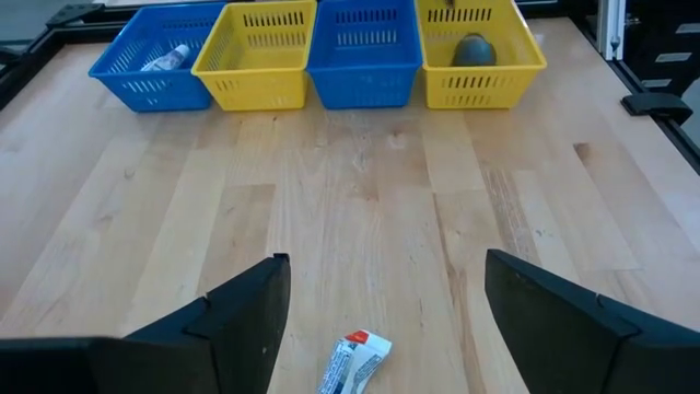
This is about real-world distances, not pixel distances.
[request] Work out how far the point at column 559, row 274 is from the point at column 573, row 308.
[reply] 213 millimetres
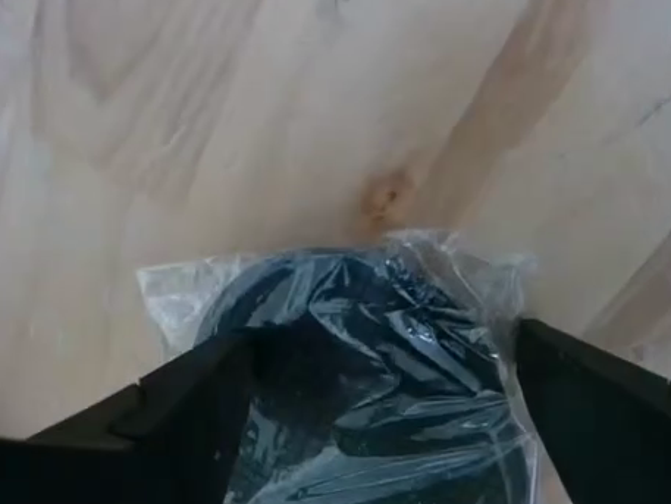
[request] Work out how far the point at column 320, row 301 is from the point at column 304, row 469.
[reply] 42 millimetres
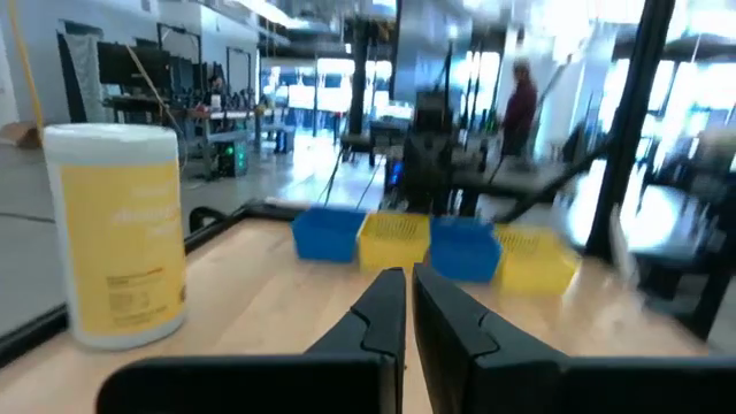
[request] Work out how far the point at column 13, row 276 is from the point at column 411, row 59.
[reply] 2640 millimetres
